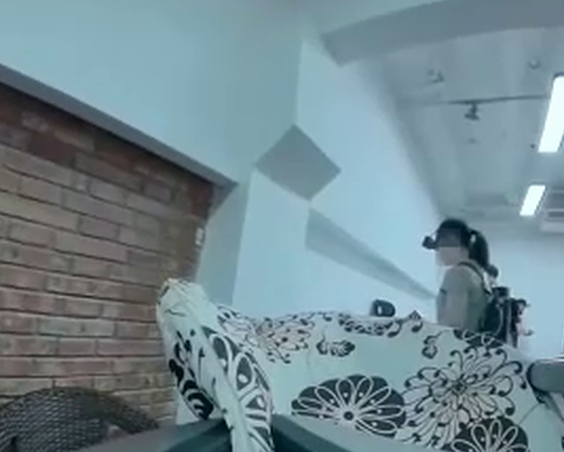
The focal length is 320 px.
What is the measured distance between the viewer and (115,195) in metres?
0.64

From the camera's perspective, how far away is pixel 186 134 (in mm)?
749

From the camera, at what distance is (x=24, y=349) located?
45.7cm

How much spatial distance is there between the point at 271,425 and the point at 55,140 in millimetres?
664

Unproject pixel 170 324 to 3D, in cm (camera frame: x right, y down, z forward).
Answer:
(-4.1, 3.6, 10.9)

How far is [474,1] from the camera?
3.183ft

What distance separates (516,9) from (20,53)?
4.989 ft

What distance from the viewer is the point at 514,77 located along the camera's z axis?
197.5 cm

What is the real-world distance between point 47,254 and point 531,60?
2805mm

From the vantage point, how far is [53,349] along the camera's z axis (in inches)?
19.86

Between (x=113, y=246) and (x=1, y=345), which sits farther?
(x=113, y=246)

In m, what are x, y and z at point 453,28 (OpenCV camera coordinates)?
(0.680, -0.787, 1.098)

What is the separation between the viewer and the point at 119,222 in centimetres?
64.1

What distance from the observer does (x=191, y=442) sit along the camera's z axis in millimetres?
77

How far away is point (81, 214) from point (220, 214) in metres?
0.41

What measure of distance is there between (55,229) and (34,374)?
28.8 centimetres

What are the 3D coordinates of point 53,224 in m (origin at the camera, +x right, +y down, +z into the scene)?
(-0.435, -0.008, 0.526)

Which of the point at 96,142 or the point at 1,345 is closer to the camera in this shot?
the point at 1,345

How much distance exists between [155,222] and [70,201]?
0.21m

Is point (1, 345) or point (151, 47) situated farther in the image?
point (151, 47)

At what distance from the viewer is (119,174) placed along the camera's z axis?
25.41 inches
